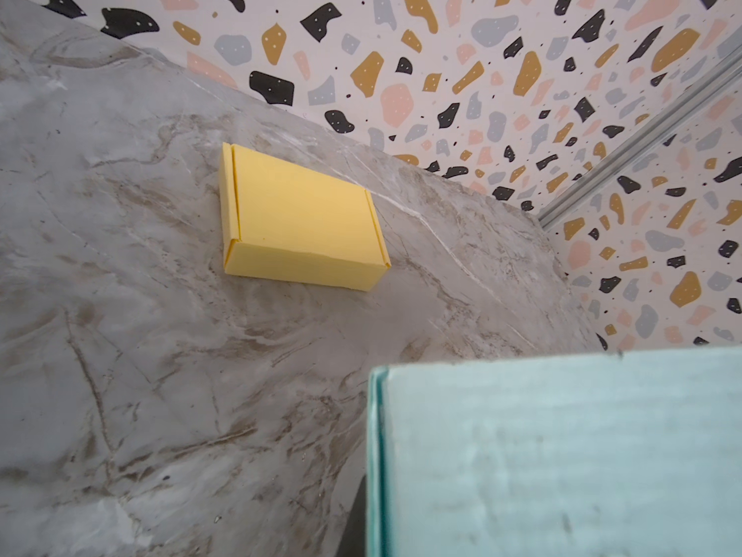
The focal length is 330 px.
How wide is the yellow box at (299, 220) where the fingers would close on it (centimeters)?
I'd put it at 11 centimeters.

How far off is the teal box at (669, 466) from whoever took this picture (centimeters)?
I'd say 6 centimeters.

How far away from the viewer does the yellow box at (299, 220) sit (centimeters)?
It's 30 centimeters away.

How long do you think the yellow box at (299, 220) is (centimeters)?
I make the yellow box at (299, 220) about 15 centimeters.

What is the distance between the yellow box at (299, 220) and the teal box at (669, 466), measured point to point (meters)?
Roughly 0.29 meters.

